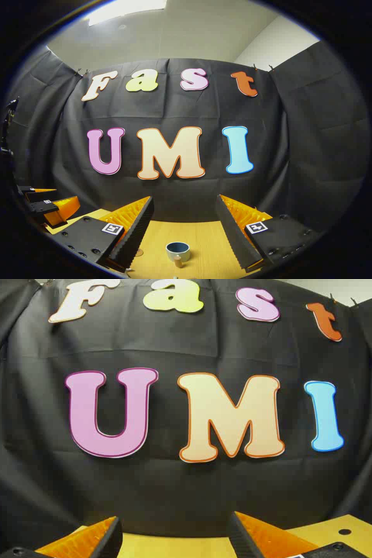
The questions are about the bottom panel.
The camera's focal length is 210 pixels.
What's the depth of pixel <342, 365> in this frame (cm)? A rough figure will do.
The camera is 67 centimetres from pixel <342, 365>.

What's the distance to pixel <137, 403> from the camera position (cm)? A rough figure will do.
I'd say 60 centimetres.

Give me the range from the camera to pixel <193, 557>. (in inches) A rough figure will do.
Roughly 18 inches from the viewpoint.

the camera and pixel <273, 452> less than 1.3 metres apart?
yep

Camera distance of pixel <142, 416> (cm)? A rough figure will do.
It's about 59 centimetres away.

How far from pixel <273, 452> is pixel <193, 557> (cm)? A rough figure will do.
They're about 45 centimetres apart.

